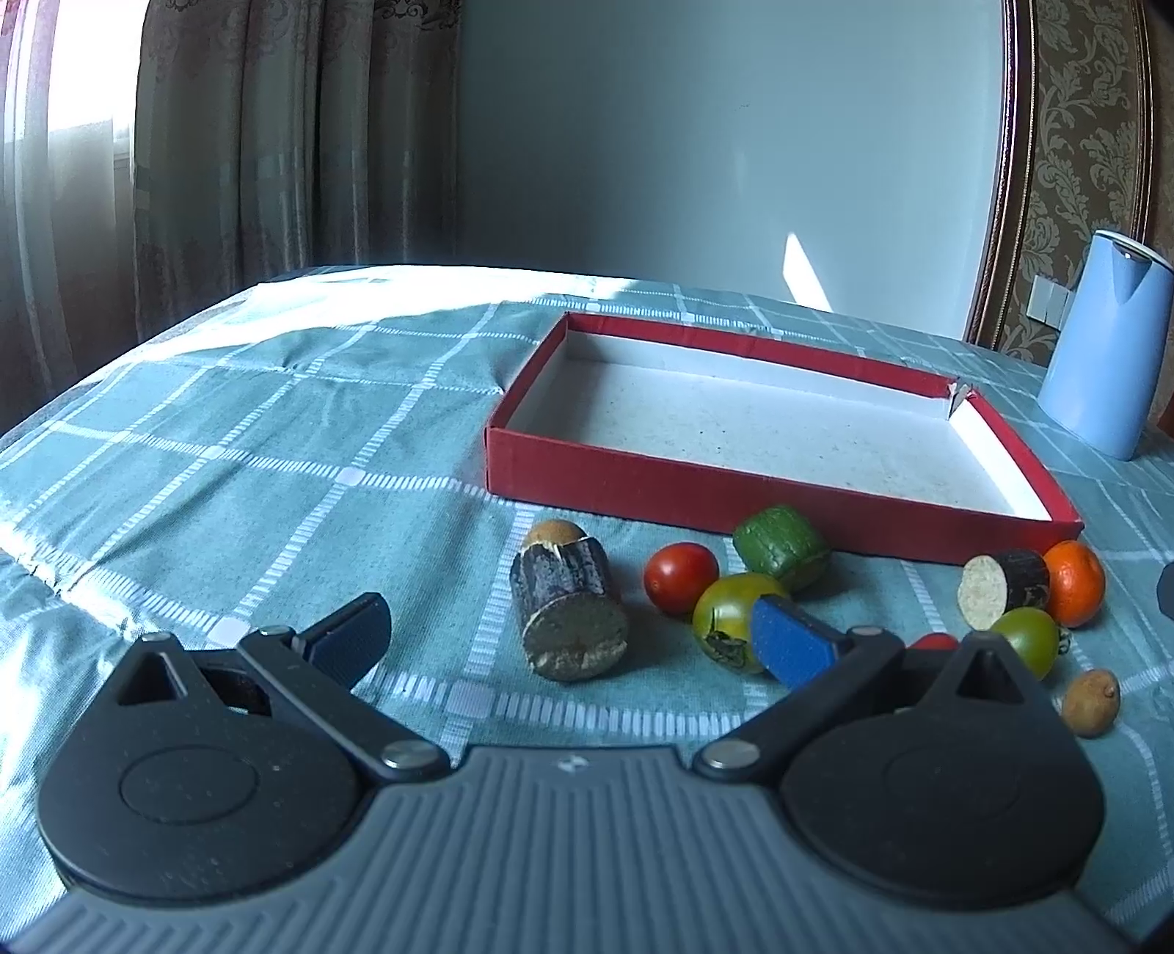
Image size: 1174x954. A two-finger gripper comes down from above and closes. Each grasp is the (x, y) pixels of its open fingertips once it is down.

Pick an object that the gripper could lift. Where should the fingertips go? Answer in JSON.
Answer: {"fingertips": [[480, 627], [641, 612]]}

